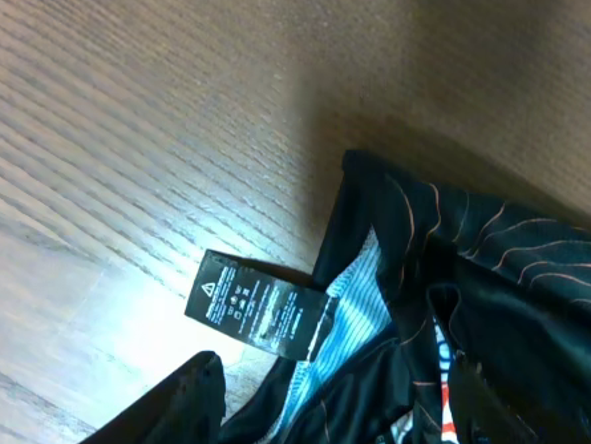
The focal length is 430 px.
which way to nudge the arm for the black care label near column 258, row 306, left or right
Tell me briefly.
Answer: My answer: left.
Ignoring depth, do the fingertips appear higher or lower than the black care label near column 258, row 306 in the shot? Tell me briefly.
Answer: In the shot, the fingertips appear lower than the black care label near column 258, row 306.
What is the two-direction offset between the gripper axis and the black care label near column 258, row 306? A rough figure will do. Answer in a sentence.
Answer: You'd move 3 centimetres left and 4 centimetres down.
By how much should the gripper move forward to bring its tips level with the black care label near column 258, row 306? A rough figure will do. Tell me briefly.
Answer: 7 centimetres from the fingertips.
